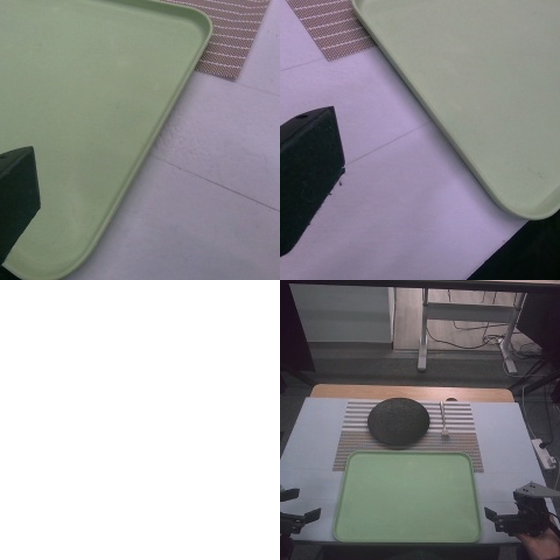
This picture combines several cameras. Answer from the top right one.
Input: For my depth test, please say which of point <417, 207> and point <323, 33> is the farther object.
[A] point <417, 207>
[B] point <323, 33>
Output: [B]
Input: For the tray at <529, 88> and point <446, 168>, which is farther from the camera?
[A] point <446, 168>
[B] the tray at <529, 88>
Output: [B]
Input: What's the distance from my viewpoint to point <343, 208>?
[A] 168 mm
[B] 239 mm
Output: [A]
Input: What depth would a depth sensor at the camera report for point <548, 173>?
[A] 200 mm
[B] 384 mm
[C] 1415 mm
[D] 737 mm
Output: [A]
